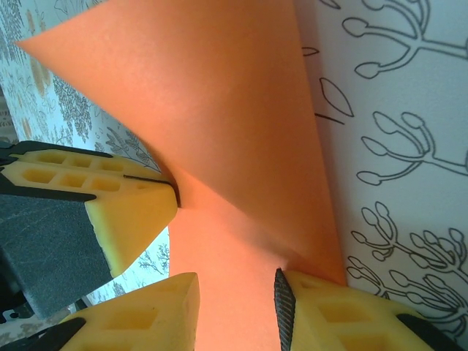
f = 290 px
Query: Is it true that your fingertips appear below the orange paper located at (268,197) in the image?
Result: yes
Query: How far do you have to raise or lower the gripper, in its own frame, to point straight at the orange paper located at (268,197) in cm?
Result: up by 3.2 cm
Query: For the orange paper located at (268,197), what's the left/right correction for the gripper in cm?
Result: right by 0.8 cm
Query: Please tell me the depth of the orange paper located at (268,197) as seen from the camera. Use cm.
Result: 8.0 cm
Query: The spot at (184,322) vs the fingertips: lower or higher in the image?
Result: lower
